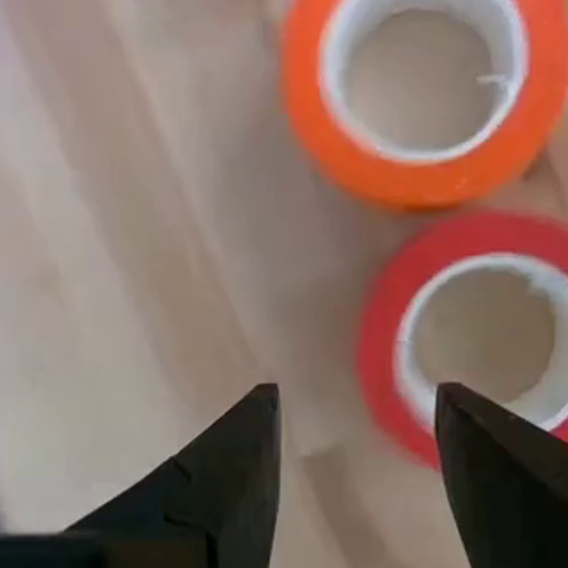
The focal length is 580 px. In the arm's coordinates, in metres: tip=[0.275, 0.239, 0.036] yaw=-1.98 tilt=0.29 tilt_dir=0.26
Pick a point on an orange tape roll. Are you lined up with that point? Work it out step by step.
Orange tape roll: pixel (426, 89)
Going straight down, the gripper lands at: (382, 388)
Offset right in the picture: about 0.008 m
Offset up in the picture: about 0.069 m
Picture right, in the arm's axes = (cos(yaw), sin(yaw)) = (cos(-1.98), sin(-1.98)) = (-0.398, -0.917)
Picture up, in the arm's axes = (-sin(yaw), cos(yaw)) = (0.917, -0.398)
Move = offset right * picture right + offset up * picture up = 0.008 * (-0.398, -0.917) + 0.069 * (0.917, -0.398) = (0.060, -0.035) m
New position = tip + move = (0.275, 0.239) + (0.060, -0.035) = (0.335, 0.204) m
Length of the move = sqrt(0.060^2 + (-0.035)^2) = 0.069 m
Lined up (within 0.02 m)? 0.069 >= 0.02, so no
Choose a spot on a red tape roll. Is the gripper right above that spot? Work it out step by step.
Red tape roll: pixel (497, 338)
Going straight down, the gripper lands at: (382, 388)
Offset right in the picture: about 0.027 m
Offset up in the picture: about 0.008 m
Picture right, in the arm's axes = (cos(yaw), sin(yaw)) = (cos(-1.98), sin(-1.98)) = (-0.398, -0.917)
Picture up, in the arm's axes = (-sin(yaw), cos(yaw)) = (0.917, -0.398)
Move = offset right * picture right + offset up * picture up = 0.027 * (-0.398, -0.917) + 0.008 * (0.917, -0.398) = (-0.003, -0.028) m
New position = tip + move = (0.275, 0.239) + (-0.003, -0.028) = (0.272, 0.211) m
Length of the move = sqrt((-0.003)^2 + (-0.028)^2) = 0.028 m
Lined up (within 0.02 m)? 0.028 >= 0.02, so no
